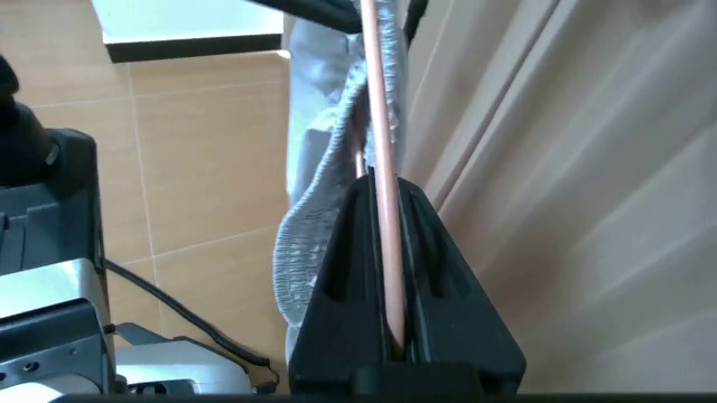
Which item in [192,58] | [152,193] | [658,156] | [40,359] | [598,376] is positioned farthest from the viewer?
[192,58]

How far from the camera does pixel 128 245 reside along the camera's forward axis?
1.115 m

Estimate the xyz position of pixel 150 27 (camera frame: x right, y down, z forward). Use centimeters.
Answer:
(-94.7, -80.7, 165.1)

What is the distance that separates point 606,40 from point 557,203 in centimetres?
28.7

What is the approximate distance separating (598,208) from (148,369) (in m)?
0.867

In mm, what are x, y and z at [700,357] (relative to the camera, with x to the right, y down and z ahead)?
(534, 242, 549)

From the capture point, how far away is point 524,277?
810 mm

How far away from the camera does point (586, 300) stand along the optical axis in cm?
70.2

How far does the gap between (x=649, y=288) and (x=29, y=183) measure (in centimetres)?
90.0

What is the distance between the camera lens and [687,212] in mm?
509

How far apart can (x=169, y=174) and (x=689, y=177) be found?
139.3cm

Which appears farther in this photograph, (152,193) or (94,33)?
(94,33)

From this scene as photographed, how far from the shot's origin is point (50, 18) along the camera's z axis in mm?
1743

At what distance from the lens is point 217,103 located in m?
1.542

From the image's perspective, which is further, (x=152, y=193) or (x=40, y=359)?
(x=152, y=193)

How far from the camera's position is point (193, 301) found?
3.418 feet

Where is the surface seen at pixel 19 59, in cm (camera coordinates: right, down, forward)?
(-145.3, -61.4, 154.1)

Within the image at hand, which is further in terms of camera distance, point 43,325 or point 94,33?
point 94,33

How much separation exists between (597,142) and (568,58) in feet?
0.472

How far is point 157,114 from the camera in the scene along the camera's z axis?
146.2 cm

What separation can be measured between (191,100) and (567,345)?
157.9 cm

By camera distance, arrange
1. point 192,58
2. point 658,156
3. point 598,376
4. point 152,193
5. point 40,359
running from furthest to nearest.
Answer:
point 192,58 > point 152,193 > point 598,376 > point 658,156 > point 40,359

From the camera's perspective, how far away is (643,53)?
0.493 meters
